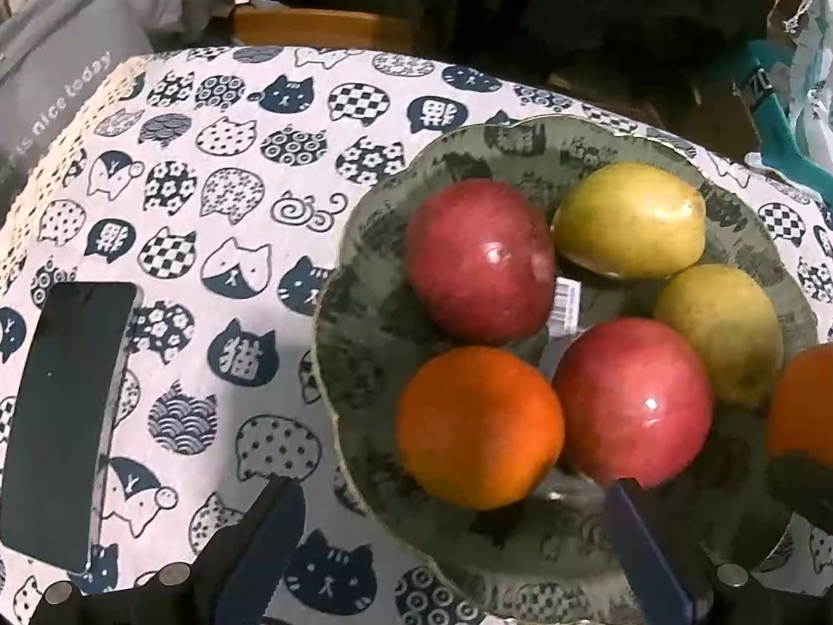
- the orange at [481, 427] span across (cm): 6.2
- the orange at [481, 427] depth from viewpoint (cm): 15.4
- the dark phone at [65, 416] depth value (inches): 6.8
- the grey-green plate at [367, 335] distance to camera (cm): 21.0
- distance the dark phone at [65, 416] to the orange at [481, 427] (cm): 21.4
